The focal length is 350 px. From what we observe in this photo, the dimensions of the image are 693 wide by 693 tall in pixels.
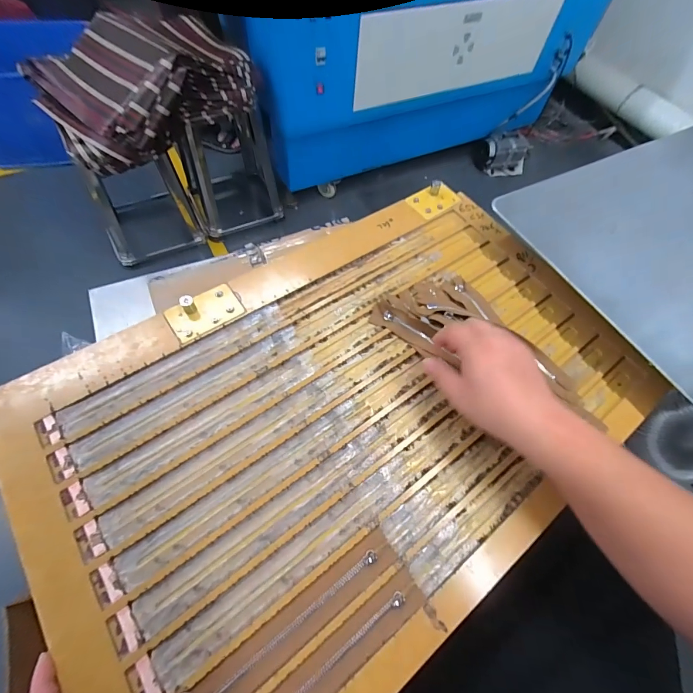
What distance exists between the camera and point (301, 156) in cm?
139.7

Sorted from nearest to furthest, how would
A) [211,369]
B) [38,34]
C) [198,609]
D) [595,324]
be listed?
[198,609] → [211,369] → [595,324] → [38,34]

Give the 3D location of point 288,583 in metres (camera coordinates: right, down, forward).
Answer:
(-0.053, 0.216, 0.317)

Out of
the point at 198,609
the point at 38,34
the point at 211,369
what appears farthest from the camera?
the point at 38,34

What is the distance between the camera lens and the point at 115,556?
31.4cm

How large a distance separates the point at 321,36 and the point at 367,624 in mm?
1419

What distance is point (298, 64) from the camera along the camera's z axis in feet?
3.718

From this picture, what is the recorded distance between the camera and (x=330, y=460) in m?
0.371

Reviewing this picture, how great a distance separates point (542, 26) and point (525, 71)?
6.48 inches

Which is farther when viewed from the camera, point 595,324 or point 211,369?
point 595,324

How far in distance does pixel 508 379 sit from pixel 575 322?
24.3 centimetres

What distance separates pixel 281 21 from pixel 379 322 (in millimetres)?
1105

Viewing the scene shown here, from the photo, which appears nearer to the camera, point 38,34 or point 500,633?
point 500,633

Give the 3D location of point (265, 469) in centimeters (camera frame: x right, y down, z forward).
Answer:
(-8.4, 12.8, 36.2)

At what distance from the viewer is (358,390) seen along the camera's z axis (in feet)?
1.352

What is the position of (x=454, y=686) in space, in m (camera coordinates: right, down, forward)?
(0.108, 0.340, 0.345)

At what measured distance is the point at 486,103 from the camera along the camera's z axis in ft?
5.284

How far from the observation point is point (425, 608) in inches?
12.28

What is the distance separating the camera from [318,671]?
0.288m

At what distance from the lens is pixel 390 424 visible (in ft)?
1.299

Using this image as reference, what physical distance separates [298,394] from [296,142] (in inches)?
50.37

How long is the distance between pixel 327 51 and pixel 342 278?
1056 mm

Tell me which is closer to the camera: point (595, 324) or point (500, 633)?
point (500, 633)
